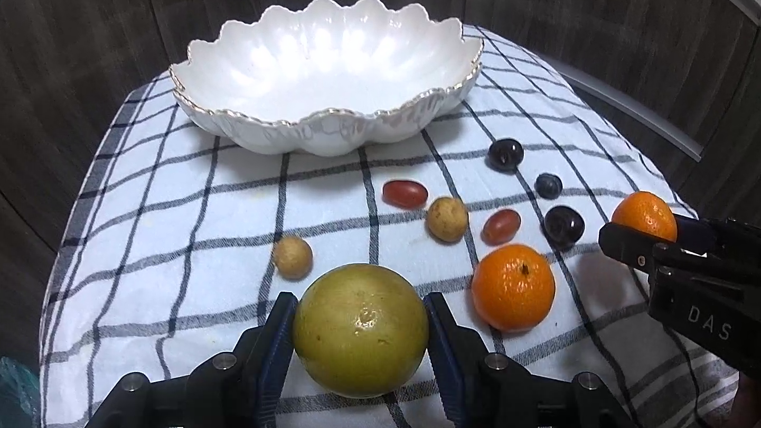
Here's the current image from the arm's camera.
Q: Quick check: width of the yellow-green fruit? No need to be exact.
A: 4 cm or so.
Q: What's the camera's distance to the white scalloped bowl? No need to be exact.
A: 17 cm or so.
